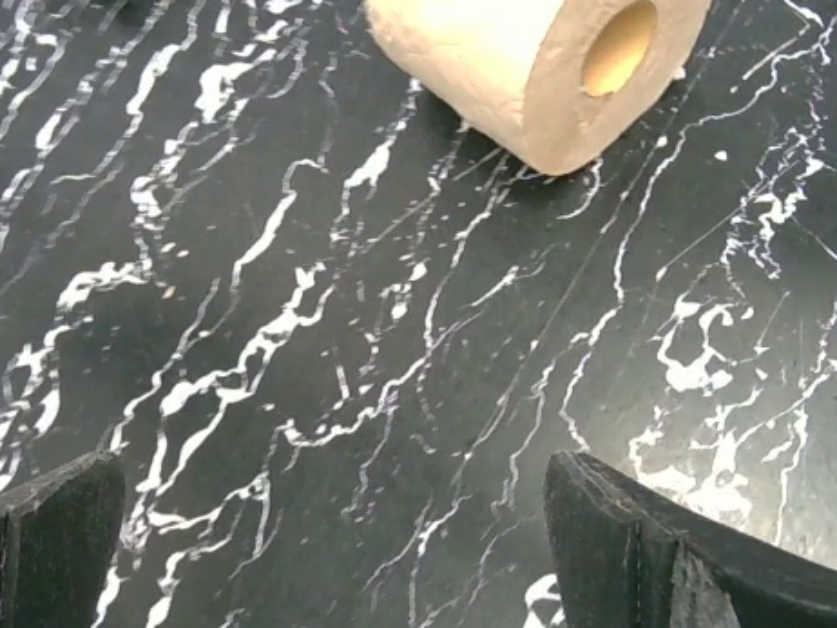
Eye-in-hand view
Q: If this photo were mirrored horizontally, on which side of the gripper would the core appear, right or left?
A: left
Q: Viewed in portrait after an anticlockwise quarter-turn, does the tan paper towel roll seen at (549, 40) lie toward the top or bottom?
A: top
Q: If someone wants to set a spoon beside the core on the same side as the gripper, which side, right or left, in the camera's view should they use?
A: left
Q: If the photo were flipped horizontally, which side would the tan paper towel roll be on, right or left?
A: left
